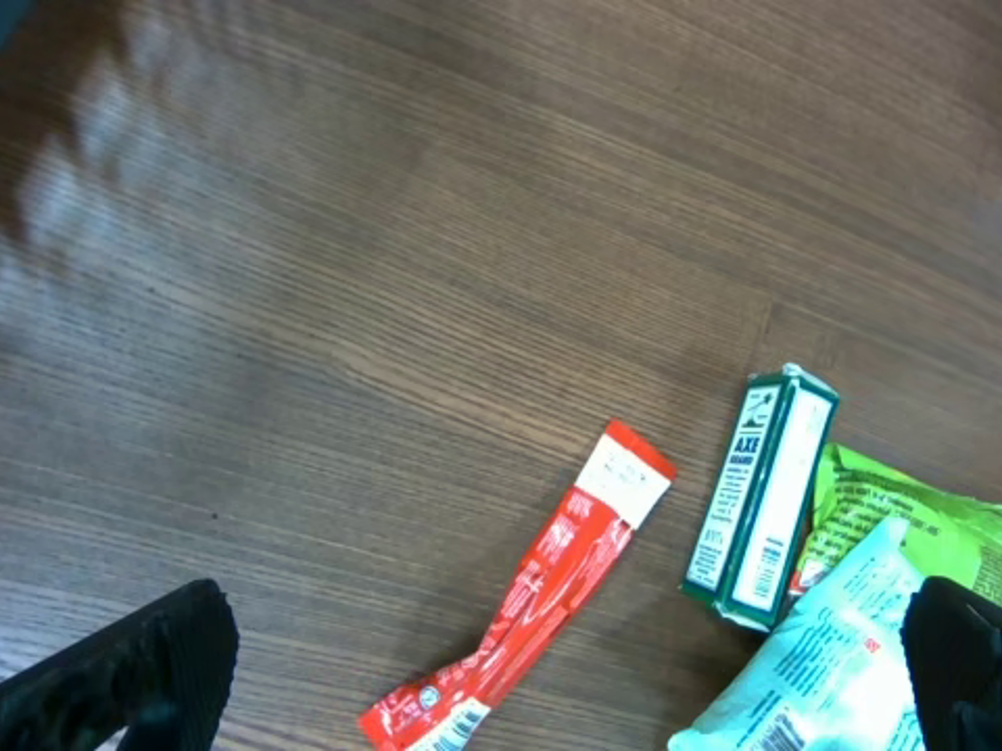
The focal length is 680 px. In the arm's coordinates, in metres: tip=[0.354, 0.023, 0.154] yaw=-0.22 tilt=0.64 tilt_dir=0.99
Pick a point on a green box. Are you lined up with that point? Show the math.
Green box: at (746, 553)
Spot straight below the gripper: (454, 524)
Offset right in the image ≈ 0.103 m
Offset up in the image ≈ -0.009 m
Image right, in the arm's axes = (cos(yaw), sin(yaw)) = (cos(-0.22), sin(-0.22)) = (0.976, -0.218)
Image up, in the arm's axes = (-sin(yaw), cos(yaw)) = (0.218, 0.976)
Move = offset right × image right + offset up × image up = 0.103 × (0.976, -0.218) + (-0.009) × (0.218, 0.976) = (0.099, -0.031) m
New position = tip + move = (0.354, 0.023) + (0.099, -0.031) = (0.453, -0.008) m
Distance to move = √(0.099² + (-0.031)²) = 0.104 m
Lined up (within 0.02 m)? 0.104 ≥ 0.02, so no
